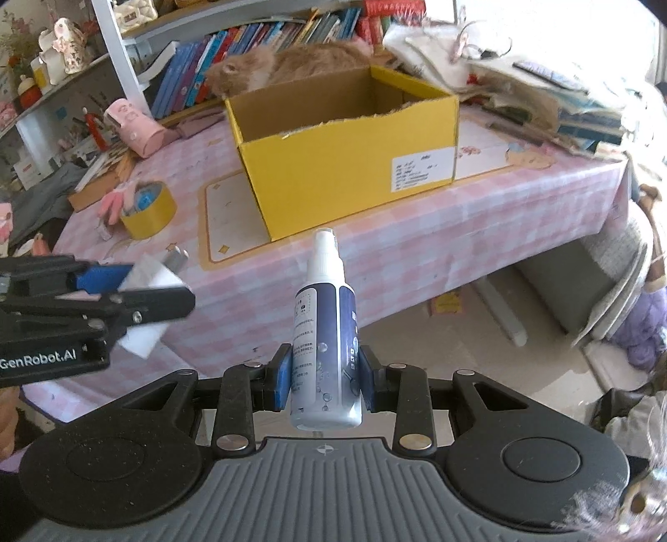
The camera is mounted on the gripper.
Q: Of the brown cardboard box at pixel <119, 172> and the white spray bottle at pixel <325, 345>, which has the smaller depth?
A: the white spray bottle
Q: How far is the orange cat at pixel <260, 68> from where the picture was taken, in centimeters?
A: 56.2 cm
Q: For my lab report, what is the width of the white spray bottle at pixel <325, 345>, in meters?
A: 0.027 m
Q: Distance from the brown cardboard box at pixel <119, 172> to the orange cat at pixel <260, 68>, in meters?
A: 0.376 m
